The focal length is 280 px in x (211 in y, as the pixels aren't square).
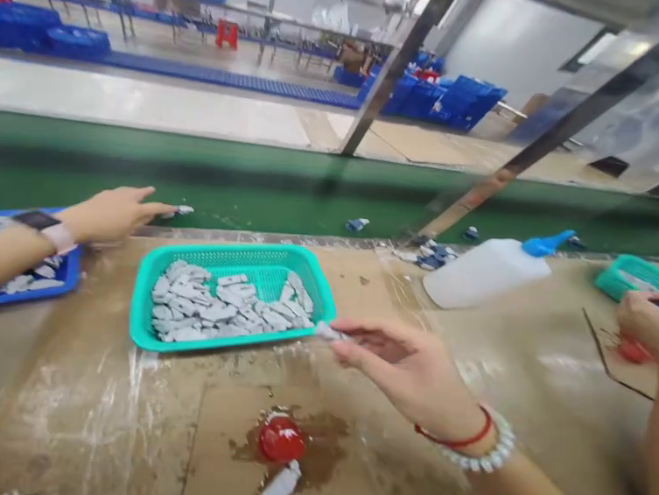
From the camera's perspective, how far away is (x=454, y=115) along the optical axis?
3.87 meters

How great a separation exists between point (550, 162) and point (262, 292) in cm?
142.0

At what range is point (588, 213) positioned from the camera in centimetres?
138.6

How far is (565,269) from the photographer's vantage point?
69.4 cm

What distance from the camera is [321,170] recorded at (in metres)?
0.76

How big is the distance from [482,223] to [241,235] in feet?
3.02

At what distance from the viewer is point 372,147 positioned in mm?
893

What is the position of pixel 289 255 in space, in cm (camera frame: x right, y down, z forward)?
(-5.9, 1.5, 39.6)

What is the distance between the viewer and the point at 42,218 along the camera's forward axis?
214mm

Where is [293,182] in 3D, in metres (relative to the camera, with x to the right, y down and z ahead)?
(-0.100, -0.228, 0.722)

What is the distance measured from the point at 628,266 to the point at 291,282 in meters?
0.75

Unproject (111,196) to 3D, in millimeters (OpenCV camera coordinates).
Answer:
(-269, -82, 298)

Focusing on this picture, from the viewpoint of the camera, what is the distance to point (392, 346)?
25.9cm

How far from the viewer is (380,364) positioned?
227mm

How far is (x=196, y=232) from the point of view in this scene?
40.2cm
